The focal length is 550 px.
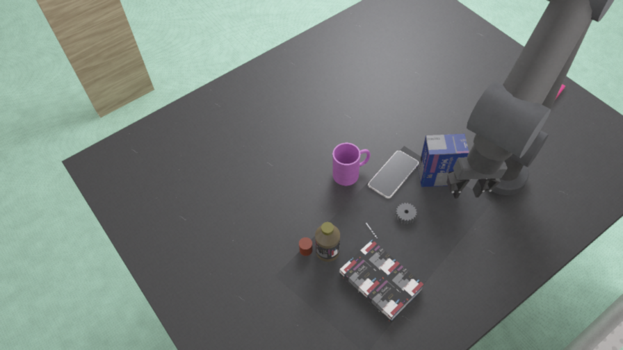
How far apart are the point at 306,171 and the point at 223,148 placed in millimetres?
261

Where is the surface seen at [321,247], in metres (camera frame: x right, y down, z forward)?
(0.025, 0.180, 1.366)

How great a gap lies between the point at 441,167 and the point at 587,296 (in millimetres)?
1072

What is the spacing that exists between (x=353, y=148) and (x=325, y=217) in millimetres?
205

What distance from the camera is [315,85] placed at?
5.817 feet

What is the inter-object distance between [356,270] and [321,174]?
324 millimetres

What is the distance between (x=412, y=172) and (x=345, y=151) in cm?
20.6

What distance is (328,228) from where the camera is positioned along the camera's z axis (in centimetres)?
133.4

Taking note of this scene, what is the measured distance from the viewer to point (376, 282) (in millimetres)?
1355

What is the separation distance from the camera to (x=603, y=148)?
159.8 centimetres

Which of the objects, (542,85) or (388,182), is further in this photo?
(388,182)

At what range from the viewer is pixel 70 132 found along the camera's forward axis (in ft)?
8.673

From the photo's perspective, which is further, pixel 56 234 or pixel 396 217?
pixel 56 234

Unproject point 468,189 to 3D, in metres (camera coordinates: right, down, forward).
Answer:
(0.435, 0.041, 1.534)

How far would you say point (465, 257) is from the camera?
1.420m

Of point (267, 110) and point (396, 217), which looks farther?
point (267, 110)

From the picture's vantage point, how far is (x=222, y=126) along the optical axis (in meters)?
1.689

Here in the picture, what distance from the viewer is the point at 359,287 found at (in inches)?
53.15

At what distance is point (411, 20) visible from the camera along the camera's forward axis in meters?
1.931

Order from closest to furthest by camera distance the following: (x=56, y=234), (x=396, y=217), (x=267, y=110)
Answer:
1. (x=396, y=217)
2. (x=267, y=110)
3. (x=56, y=234)

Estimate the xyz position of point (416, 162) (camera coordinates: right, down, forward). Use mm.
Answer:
(299, -35, 1580)

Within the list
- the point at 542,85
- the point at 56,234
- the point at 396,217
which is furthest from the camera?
the point at 56,234

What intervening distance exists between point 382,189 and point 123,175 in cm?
74.3
